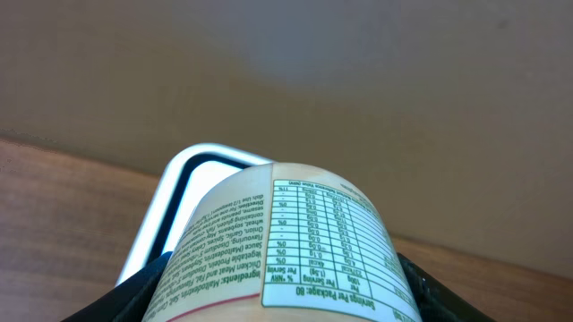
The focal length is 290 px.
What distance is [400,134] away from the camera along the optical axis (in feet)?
0.750

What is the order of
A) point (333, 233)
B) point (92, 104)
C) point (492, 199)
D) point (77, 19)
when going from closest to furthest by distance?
point (333, 233), point (77, 19), point (92, 104), point (492, 199)

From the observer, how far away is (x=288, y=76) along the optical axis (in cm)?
19.9

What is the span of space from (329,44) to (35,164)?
23.5cm

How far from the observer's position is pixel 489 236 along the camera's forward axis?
313 mm

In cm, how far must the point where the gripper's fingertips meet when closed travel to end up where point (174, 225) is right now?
7.2

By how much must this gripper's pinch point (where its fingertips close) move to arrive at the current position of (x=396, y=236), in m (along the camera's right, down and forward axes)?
(0.122, 0.048, 0.219)

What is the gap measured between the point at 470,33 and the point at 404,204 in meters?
0.159

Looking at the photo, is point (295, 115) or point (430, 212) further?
point (430, 212)

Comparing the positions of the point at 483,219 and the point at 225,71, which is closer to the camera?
the point at 225,71

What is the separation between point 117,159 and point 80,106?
2.02 inches

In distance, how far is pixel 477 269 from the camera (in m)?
0.328

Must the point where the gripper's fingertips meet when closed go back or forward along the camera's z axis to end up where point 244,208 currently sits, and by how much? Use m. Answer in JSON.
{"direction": "back", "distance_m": 0.020}

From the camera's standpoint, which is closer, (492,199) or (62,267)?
(62,267)

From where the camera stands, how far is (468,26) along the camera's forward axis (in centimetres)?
17.6

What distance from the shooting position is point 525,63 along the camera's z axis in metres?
0.190

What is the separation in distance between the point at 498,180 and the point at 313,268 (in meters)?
0.275

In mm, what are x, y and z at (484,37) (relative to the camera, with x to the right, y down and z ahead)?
(126, -77, 180)

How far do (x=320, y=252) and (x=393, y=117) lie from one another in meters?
0.182

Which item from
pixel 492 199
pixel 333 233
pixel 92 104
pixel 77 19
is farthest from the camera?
pixel 492 199

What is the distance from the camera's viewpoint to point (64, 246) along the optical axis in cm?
18.6

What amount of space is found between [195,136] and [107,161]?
83 mm

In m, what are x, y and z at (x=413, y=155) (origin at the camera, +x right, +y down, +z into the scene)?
(0.108, -0.004, 0.242)

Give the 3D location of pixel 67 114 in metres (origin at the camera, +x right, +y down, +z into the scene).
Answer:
(-0.164, -0.035, 0.218)

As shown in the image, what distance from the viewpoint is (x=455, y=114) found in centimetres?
21.7

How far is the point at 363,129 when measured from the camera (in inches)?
8.89

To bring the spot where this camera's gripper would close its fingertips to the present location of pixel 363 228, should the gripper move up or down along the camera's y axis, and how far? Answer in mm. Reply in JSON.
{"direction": "up", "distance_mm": 17}
